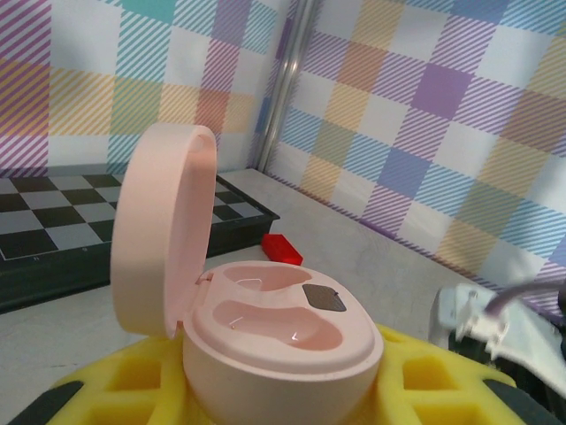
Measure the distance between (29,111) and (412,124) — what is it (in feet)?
2.164

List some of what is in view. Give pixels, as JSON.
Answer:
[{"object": "open pink charging case", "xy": [283, 341]}]

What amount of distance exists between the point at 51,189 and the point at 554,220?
31.64 inches

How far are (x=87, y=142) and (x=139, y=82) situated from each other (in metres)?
0.120

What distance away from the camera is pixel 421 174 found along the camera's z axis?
2.396 feet

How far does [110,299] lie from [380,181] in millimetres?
612

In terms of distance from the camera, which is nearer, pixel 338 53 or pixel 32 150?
pixel 32 150

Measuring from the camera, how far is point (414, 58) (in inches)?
27.33

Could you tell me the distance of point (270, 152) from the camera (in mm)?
892

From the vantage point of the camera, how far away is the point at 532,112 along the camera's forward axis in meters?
0.613

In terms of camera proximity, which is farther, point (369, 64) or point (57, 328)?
point (369, 64)

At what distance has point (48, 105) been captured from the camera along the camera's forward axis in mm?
437

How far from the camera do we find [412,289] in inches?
21.28

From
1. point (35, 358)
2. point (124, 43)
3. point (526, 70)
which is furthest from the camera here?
point (526, 70)

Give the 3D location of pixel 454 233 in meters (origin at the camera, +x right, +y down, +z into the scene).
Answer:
(0.366, 0.041, 0.718)

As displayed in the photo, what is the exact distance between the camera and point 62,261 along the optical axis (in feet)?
1.004

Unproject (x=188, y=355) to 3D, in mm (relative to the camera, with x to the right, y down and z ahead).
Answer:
(-16, 25, 60)

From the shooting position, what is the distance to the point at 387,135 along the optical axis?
0.751 metres
